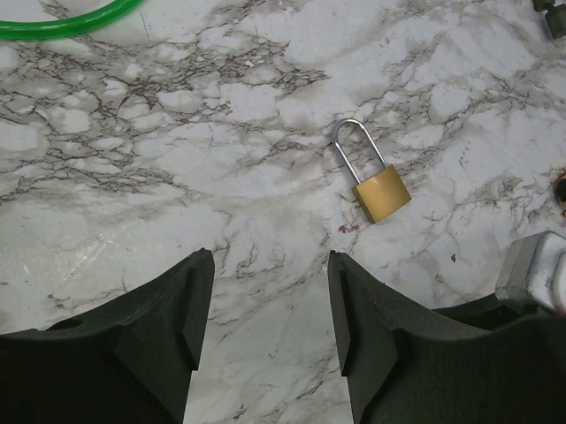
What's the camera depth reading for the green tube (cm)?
about 29.5 centimeters
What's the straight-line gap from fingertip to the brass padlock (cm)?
about 24.9 centimeters
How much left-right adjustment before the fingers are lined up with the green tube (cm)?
17.7 centimeters to the left
